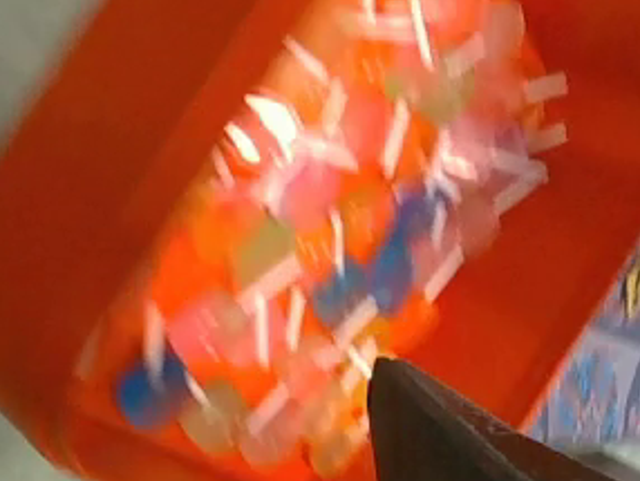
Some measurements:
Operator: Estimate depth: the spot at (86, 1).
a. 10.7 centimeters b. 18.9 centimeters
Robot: b
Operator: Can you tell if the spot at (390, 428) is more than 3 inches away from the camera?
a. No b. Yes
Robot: b
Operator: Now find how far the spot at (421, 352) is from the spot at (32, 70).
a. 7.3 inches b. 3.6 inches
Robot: a
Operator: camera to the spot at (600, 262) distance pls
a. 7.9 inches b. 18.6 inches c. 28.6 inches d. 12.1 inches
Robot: d
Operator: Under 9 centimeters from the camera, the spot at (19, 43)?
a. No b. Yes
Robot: a
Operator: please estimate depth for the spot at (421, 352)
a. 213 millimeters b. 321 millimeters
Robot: b
